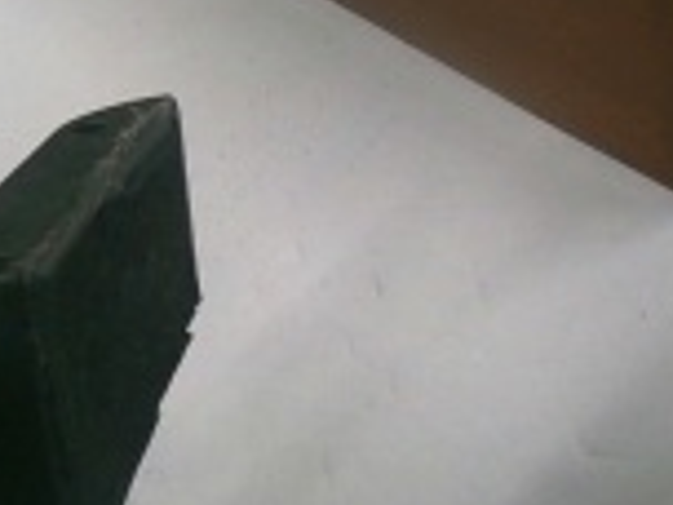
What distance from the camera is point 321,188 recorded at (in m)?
0.172

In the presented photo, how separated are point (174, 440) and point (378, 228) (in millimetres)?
47

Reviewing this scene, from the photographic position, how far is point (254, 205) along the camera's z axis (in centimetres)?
17.5

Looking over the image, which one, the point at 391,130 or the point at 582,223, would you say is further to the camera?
the point at 391,130

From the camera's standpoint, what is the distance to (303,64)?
0.629ft

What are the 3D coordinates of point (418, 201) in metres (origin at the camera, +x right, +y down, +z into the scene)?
(0.014, -0.009, 0.162)

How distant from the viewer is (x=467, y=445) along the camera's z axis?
135 mm

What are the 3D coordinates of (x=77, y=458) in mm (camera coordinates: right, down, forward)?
(-21, 17, 83)

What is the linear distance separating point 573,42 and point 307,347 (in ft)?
0.205

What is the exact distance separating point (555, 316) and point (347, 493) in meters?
0.040

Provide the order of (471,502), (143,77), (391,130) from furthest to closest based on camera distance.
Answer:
1. (143,77)
2. (391,130)
3. (471,502)

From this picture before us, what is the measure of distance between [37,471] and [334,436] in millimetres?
68

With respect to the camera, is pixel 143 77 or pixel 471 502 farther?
pixel 143 77

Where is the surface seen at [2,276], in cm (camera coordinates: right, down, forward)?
(-2.5, 0.2, 7.6)

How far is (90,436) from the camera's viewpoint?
0.085 meters

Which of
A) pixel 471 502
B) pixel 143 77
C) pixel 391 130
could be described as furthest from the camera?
pixel 143 77

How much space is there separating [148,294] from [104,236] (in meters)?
0.012

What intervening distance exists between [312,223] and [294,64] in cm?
4.1

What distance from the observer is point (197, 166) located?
0.186 m

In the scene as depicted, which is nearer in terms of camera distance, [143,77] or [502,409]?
[502,409]

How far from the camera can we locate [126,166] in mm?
94

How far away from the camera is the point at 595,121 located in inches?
5.79

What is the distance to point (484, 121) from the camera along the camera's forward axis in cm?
16.7
